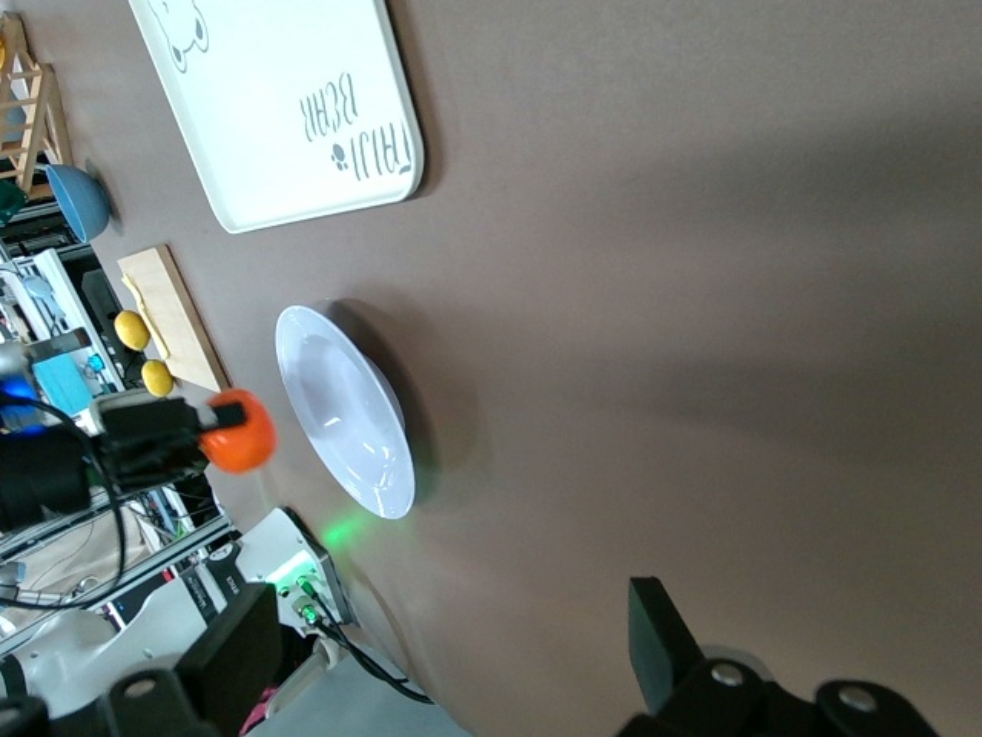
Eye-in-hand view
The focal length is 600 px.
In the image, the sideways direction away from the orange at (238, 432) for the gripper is right.
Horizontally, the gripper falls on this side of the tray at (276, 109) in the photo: right
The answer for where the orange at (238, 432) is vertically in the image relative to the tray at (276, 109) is down.
